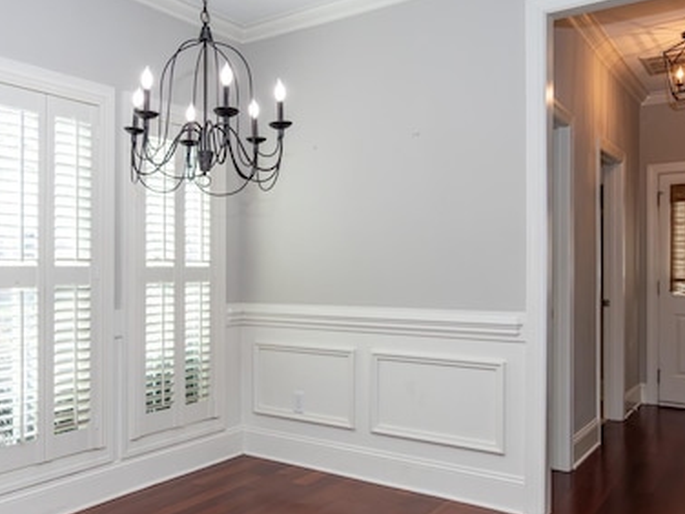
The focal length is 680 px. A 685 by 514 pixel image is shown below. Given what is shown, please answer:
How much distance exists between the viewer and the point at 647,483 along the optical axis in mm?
4249

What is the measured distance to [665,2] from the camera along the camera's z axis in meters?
4.57

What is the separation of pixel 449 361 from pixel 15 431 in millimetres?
2320

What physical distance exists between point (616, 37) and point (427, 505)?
12.0ft

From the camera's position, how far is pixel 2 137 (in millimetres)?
3032

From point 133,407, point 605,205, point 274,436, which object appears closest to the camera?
point 133,407

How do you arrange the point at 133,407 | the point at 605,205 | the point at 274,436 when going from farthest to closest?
the point at 605,205, the point at 274,436, the point at 133,407

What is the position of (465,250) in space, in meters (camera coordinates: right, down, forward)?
(0.66, -0.03, 3.86)

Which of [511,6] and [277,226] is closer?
[511,6]

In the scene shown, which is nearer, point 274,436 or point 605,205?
point 274,436

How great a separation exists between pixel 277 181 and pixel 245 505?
206 centimetres

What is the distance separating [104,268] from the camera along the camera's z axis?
3540 millimetres

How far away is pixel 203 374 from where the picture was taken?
14.0 feet

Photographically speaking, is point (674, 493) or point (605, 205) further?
point (605, 205)

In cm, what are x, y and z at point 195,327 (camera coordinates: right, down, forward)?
(-93, 45, 421)

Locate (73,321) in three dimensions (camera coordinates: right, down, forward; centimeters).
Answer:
(-139, 34, 335)

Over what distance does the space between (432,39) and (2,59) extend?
232 centimetres

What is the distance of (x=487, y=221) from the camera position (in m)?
3.80

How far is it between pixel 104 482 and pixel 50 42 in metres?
2.34

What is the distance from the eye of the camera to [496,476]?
374cm

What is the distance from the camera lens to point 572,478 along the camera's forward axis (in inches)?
170

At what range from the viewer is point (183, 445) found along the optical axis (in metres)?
4.10

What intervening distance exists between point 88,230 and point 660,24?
4.09 m
